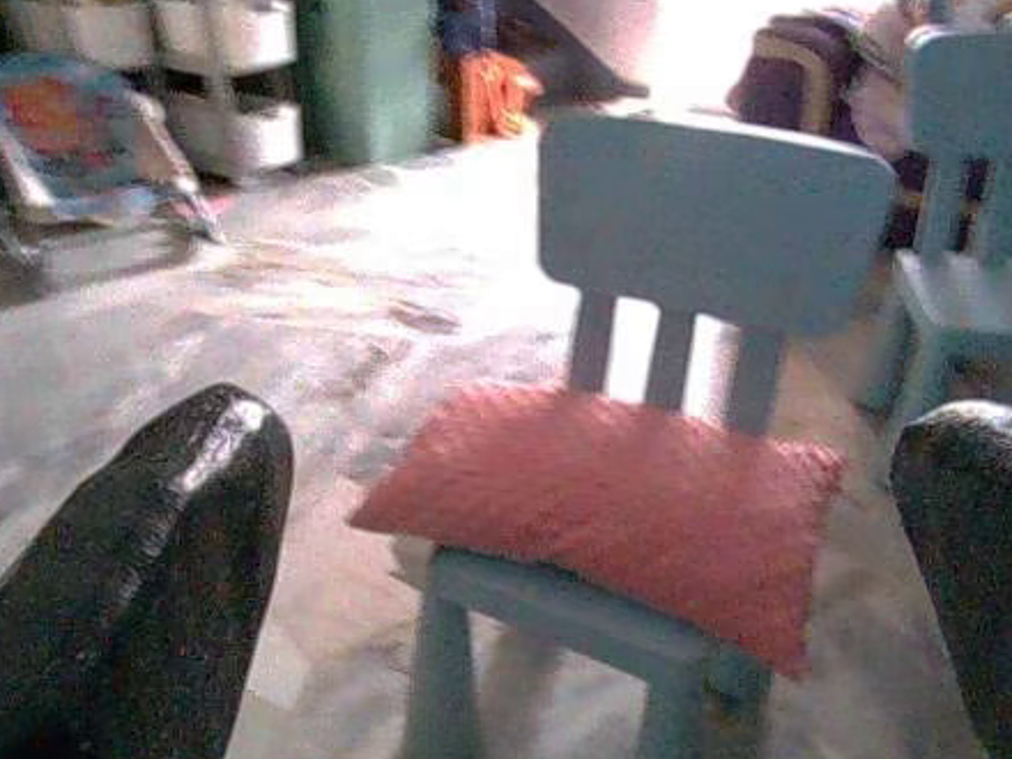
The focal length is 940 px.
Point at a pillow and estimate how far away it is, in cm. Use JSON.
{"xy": [684, 516], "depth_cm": 86.7}
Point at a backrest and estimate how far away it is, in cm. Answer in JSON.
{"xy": [725, 196], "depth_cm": 95.7}
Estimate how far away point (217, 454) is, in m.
0.085
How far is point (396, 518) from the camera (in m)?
0.928
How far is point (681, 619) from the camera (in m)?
0.852
